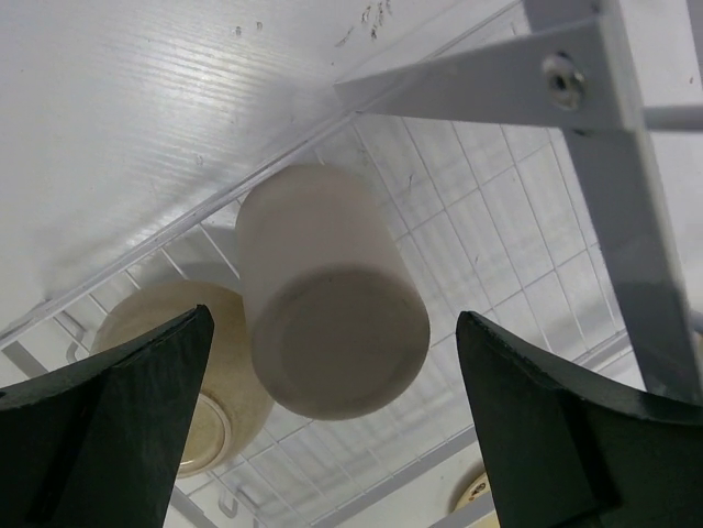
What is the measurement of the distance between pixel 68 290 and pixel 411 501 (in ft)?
1.166

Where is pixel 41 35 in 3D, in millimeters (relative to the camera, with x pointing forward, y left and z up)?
(240, 174, 130)

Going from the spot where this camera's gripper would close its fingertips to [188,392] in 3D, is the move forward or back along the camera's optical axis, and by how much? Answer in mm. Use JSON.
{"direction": "back", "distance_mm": 20}

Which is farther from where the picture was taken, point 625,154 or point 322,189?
point 322,189

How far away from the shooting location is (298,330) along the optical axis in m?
0.137

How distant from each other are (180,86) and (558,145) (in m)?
0.266

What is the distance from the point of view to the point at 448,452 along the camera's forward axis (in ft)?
1.314

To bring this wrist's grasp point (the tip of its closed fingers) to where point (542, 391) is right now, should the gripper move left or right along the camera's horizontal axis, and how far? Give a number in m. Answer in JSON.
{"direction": "right", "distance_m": 0.044}

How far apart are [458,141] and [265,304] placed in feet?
0.728

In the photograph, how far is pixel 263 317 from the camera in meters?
0.135

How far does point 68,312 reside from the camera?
0.298 meters

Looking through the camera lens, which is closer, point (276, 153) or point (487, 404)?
point (487, 404)

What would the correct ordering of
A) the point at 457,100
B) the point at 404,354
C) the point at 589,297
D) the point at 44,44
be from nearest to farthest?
the point at 457,100, the point at 404,354, the point at 44,44, the point at 589,297

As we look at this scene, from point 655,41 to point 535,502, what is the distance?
35.0 centimetres

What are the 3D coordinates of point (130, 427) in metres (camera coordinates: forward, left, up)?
(0.096, 0.050, -0.036)

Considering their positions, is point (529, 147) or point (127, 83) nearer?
point (127, 83)

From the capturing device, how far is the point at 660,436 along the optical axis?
0.171 ft

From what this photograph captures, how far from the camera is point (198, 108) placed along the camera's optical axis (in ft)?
0.877

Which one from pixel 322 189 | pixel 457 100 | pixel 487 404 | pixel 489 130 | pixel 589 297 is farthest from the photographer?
pixel 589 297

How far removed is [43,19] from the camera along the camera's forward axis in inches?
9.35

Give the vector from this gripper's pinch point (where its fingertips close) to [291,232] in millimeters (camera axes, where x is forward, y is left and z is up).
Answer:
(12, 16, 30)

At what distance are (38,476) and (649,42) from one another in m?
0.402

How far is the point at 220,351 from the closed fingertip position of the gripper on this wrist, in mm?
101

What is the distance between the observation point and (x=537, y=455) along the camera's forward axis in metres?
0.087

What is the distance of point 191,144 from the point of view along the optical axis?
0.274 meters

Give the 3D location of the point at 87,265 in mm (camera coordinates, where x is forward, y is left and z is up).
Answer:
(289, 178, 1)

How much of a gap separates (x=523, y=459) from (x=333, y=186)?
0.471ft
